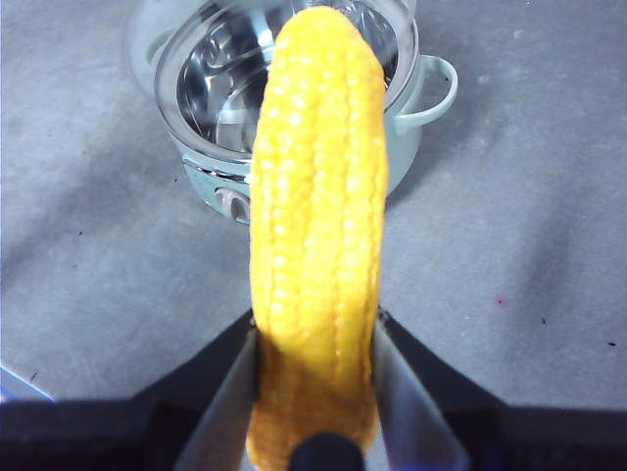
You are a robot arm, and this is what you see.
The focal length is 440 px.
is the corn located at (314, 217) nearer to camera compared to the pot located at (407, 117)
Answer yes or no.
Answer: yes
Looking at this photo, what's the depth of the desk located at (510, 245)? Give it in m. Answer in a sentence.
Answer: The camera's distance to the desk located at (510, 245) comes out to 0.416 meters.
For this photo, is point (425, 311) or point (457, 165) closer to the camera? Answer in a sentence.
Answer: Out of point (425, 311) and point (457, 165), closest to the camera is point (425, 311).
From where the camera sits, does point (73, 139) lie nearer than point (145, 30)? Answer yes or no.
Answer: no
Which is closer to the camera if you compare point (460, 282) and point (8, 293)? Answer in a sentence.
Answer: Between point (460, 282) and point (8, 293), the one more in the foreground is point (460, 282).
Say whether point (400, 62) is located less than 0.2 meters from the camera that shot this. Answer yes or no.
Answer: no
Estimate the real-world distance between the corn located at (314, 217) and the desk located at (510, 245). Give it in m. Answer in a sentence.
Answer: The vector from the corn located at (314, 217) to the desk located at (510, 245) has a length of 0.355 meters.
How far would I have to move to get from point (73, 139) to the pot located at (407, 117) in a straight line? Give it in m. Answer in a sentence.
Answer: The pot located at (407, 117) lies at a distance from point (73, 139) of about 0.454 meters.
